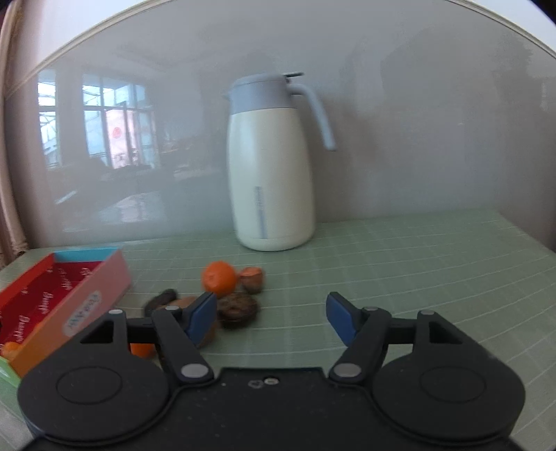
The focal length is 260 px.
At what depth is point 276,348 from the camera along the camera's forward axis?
0.207 meters

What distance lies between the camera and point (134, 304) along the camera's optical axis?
11.03 inches

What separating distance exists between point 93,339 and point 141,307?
0.235 m

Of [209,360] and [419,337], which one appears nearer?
[419,337]

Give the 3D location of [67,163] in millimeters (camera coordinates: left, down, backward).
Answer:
(506, -181, -475)

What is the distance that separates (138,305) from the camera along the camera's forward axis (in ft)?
0.910

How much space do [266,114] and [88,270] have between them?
1.147 feet

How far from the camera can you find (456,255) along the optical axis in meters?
0.299

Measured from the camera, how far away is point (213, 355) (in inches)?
7.96

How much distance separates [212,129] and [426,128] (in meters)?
0.415

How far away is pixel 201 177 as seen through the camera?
0.479 metres

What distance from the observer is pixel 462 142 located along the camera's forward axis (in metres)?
0.414

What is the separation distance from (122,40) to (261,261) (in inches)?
21.75

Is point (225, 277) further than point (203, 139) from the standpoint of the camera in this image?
No

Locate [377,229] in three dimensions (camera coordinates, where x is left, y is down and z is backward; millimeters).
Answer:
(-176, -12, -411)

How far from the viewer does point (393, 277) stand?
0.923 ft

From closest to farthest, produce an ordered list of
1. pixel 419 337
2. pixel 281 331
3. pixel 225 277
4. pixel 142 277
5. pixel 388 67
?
1. pixel 419 337
2. pixel 281 331
3. pixel 225 277
4. pixel 142 277
5. pixel 388 67

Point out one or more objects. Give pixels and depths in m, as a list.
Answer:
- dark brown fruit (238, 308): 0.230 m
- box (93, 291): 0.238 m
- small brown fruit (253, 277): 0.278 m
- grey-blue lid (262, 95): 0.314 m
